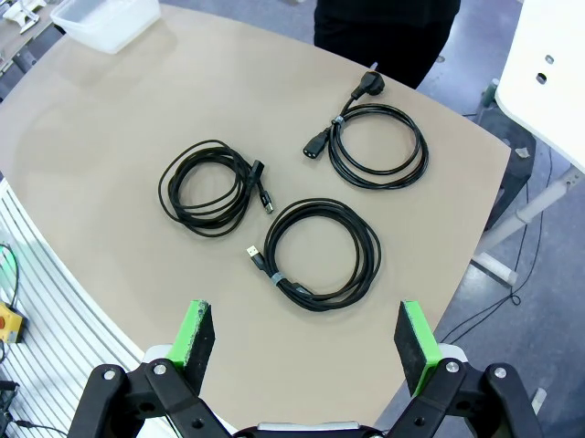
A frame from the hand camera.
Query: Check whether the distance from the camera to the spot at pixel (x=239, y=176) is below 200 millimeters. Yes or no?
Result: no
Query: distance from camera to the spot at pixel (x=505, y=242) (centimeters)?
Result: 127.2 centimeters
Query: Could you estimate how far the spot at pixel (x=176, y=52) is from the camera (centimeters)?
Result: 60.8 centimeters
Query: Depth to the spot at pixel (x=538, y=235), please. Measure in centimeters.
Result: 126.3 centimeters
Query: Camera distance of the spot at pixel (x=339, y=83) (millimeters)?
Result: 539 millimeters
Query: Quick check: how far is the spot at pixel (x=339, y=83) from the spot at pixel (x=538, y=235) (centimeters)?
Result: 133.4 centimeters
